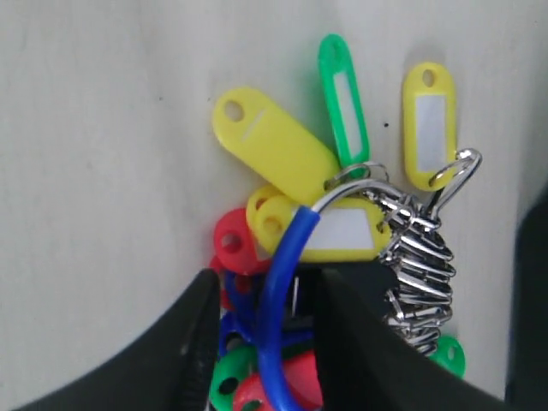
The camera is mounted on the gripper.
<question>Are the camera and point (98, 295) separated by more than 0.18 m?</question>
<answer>No</answer>
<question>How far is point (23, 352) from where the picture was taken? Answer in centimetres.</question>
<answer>Somewhere near 11.7 cm.</answer>
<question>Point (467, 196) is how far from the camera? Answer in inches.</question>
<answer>Approximately 7.2 in.</answer>
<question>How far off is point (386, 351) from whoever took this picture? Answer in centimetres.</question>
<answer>It's roughly 7.7 cm from the lens.</answer>
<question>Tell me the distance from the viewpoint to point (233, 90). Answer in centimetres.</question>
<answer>12.8 cm or so.</answer>
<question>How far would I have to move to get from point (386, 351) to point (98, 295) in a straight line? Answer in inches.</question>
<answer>Approximately 3.3 in.</answer>
